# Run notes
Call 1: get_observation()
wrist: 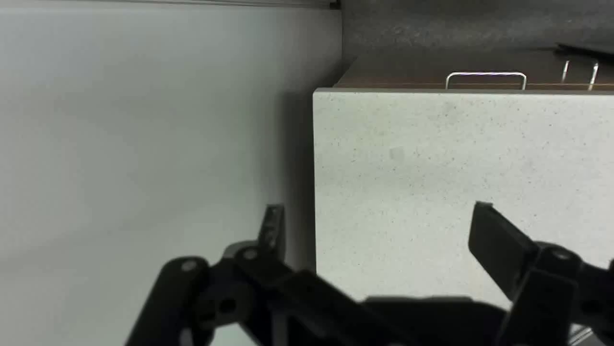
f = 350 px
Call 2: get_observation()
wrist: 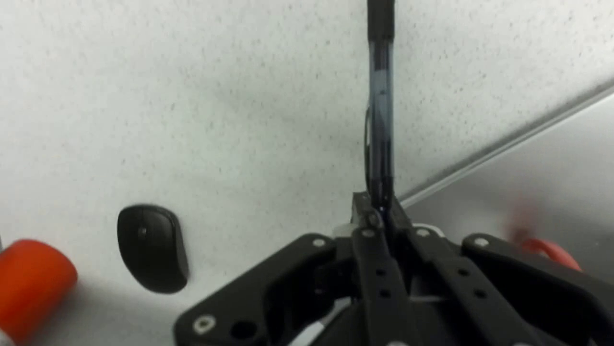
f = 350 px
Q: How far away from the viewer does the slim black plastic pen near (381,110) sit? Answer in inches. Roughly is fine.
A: approximately 6 inches
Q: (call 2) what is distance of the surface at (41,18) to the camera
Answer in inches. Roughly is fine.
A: approximately 11 inches
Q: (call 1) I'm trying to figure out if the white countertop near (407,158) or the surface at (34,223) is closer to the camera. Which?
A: the surface at (34,223)
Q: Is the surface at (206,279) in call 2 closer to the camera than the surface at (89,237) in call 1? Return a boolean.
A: false
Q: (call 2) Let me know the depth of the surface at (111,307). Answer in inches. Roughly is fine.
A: approximately 18 inches
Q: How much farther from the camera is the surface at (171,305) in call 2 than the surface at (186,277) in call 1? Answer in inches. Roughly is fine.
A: 13 inches
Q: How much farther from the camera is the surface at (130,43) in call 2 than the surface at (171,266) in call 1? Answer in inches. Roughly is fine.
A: 6 inches
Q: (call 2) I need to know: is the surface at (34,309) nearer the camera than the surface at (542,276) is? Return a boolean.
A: false
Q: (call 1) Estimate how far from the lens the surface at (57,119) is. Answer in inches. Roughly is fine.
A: approximately 11 inches
